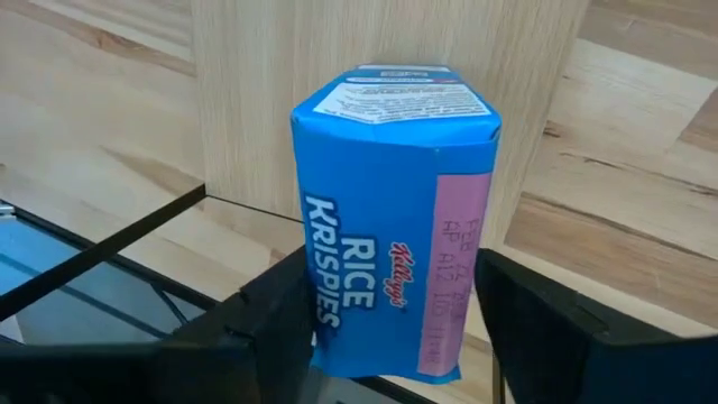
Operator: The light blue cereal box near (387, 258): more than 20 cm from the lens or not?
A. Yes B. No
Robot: B. No
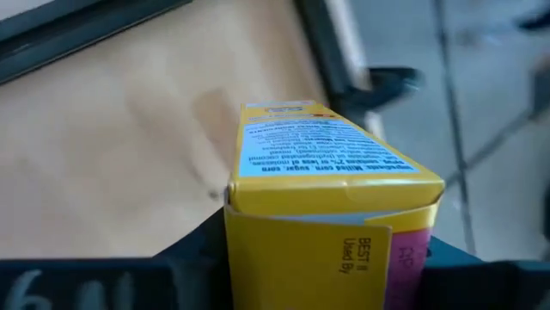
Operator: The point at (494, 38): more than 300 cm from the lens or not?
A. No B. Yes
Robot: A. No
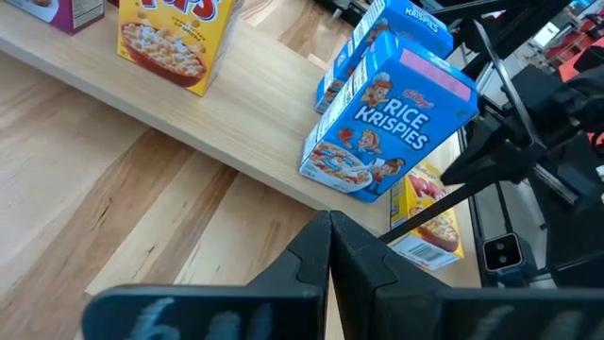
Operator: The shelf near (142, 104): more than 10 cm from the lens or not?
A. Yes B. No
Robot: A. Yes
